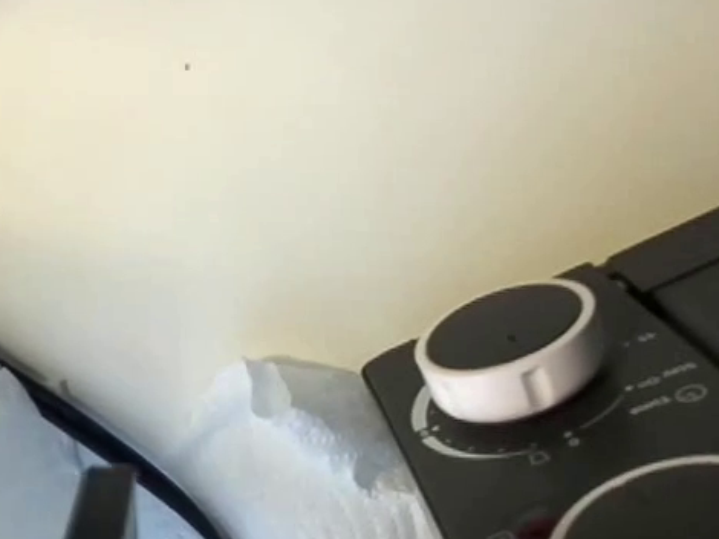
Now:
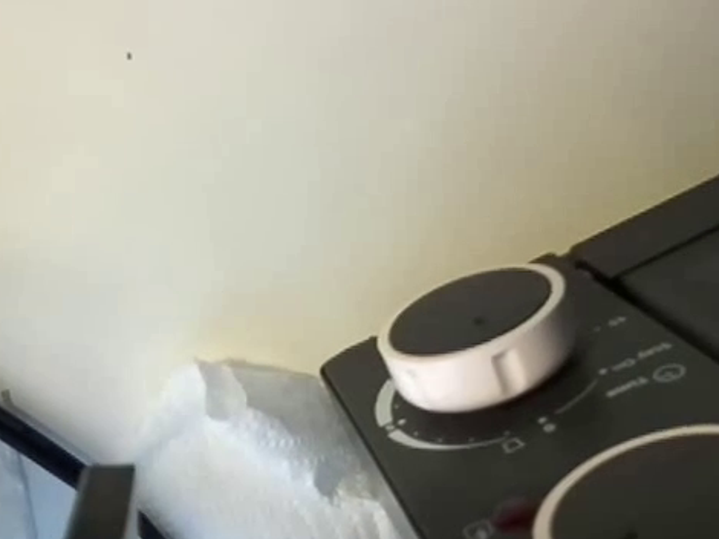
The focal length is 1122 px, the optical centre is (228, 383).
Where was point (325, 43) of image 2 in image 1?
[374, 56]
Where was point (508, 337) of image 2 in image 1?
[538, 355]
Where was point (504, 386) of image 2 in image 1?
[532, 401]
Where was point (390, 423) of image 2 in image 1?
[425, 428]
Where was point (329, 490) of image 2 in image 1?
[368, 483]
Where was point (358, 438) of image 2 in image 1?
[394, 439]
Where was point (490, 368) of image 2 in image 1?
[519, 384]
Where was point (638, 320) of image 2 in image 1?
[667, 337]
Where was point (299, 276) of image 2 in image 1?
[344, 278]
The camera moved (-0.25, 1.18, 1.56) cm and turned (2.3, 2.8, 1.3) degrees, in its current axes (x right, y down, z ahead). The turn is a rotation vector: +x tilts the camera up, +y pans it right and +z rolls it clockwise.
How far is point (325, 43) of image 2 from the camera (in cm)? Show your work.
Same point in image 1: (374, 56)
Lens distortion: small
Without the rotation = (374, 56) rotated by (-2.3, -2.8, -1.3) degrees = (310, 103)
Disparity in y = 103 - 43 = 60 px
Pixels from centre = 103 - 383 = -280 px
Depth = (focal length · move down - pixels from centre · move ahead) / disparity = (1122 · 1.18 - (-280) · 1.56) / 60 = (1323.96 - (-436.8)) / 60 = 1760.76 / 60 = 29.3 cm
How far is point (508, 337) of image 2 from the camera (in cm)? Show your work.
Same point in image 1: (538, 355)
Lens distortion: small
Without the rotation = (538, 355) rotated by (-2.3, -2.8, -1.3) degrees = (479, 394)
Disparity in y = 394 - 337 = 57 px
Pixels from centre = 394 - 383 = 11 px
Depth = (focal length · move down - pixels from centre · move ahead) / disparity = (1122 · 1.18 - 11 · 1.56) / 57 = (1323.96 - 17.16) / 57 = 1306.8 / 57 = 22.9 cm
